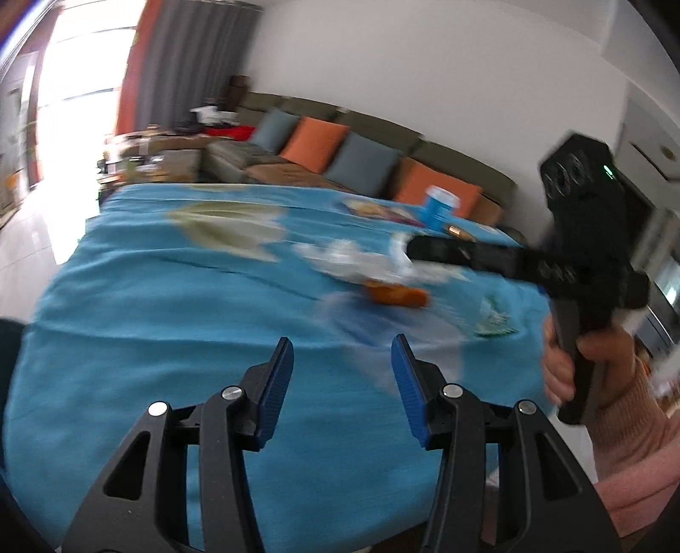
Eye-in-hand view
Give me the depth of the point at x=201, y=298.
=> 7.3 inches
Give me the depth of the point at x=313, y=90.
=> 81.4 inches
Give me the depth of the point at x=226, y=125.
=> 86.4 inches
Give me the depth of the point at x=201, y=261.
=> 8.6 inches
